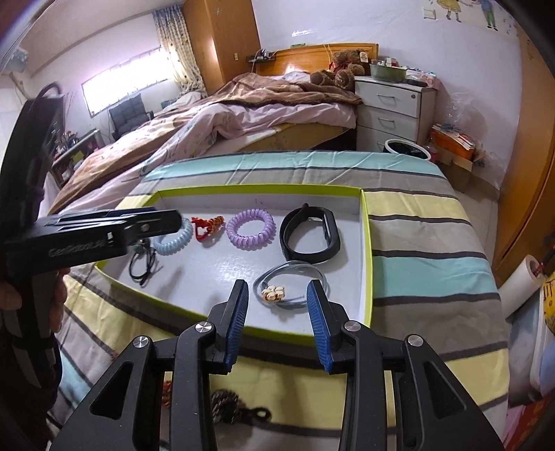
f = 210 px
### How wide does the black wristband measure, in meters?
0.053

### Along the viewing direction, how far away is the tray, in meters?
0.194

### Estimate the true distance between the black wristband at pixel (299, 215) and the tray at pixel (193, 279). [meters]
0.123

